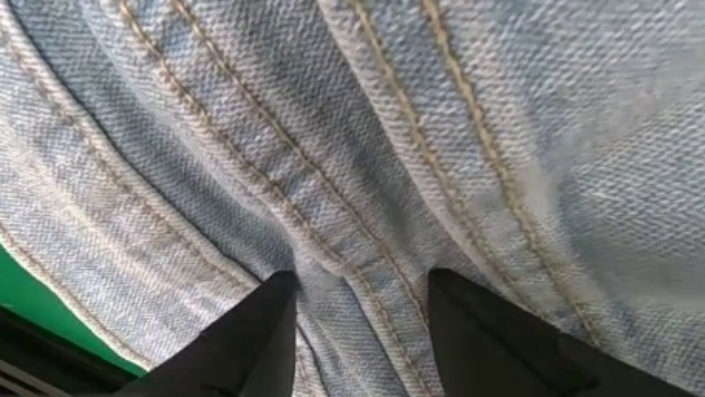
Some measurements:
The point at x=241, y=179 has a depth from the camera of 3.7 in.
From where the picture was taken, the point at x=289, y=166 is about 3.6 in away.
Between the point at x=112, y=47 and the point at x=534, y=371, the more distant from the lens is the point at x=112, y=47.
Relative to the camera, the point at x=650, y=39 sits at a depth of 2.8 in.
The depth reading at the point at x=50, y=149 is 3.9 in.
